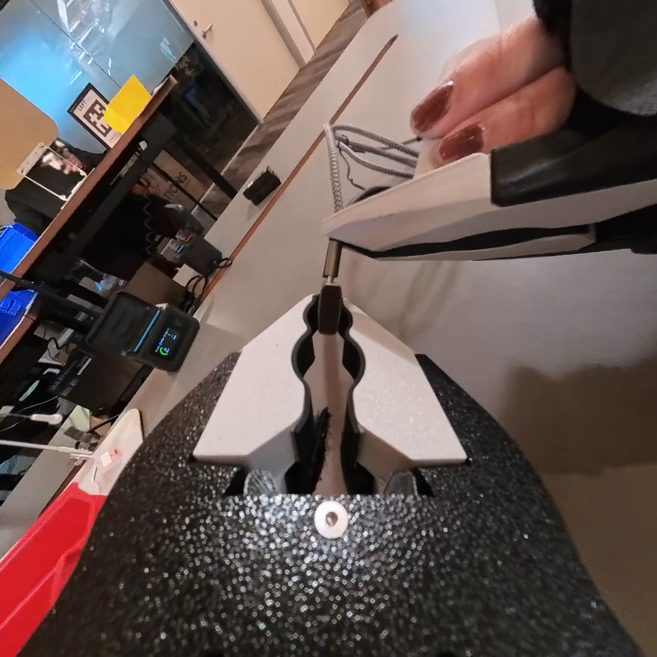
Camera-to-spot at (336, 298) range (millimetres)? Digits only.
117
Who's farther from the camera here, the spot at (351, 338) or the spot at (182, 235)?
spot at (182, 235)
So is the spot at (339, 276) further from the camera than 400mm, would you say?
no
Find the distance between the spot at (583, 545) and the camera. Answer in millimetres. Digits only.
106
farther from camera: the spot at (605, 337) than the spot at (263, 462)?
yes
Taking depth into account, what's the distance between the spot at (182, 235) and the spot at (583, 545) (millimetres)? Digits only.
514
